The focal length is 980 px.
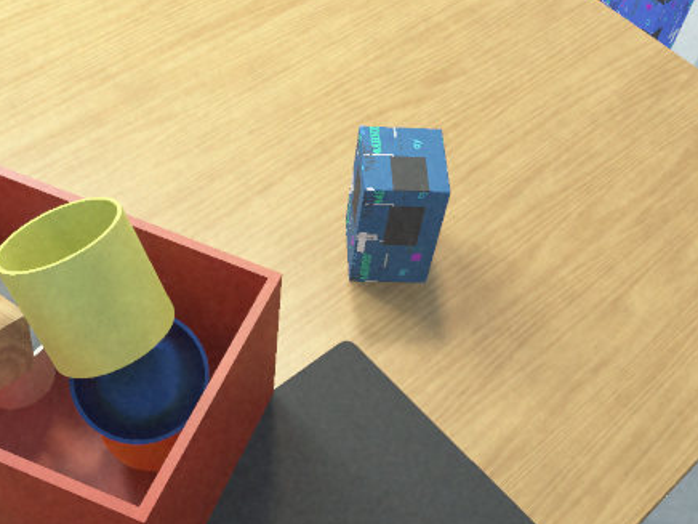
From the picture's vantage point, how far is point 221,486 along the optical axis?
2.486 ft

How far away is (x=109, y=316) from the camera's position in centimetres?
62.9

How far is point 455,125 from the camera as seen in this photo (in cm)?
103.9

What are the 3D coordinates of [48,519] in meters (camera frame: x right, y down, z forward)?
(-0.196, 0.168, 0.641)

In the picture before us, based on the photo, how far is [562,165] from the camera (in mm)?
1020

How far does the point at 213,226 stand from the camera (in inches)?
36.49

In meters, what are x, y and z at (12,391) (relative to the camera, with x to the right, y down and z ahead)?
(-0.260, 0.100, 0.760)

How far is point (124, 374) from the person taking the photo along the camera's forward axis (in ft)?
2.355

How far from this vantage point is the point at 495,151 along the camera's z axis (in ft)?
3.354

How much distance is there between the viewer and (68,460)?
770 mm

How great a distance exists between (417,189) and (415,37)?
1.203ft

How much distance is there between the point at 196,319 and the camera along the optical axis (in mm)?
770

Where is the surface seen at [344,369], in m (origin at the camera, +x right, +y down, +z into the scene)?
(-0.003, 0.093, 0.847)
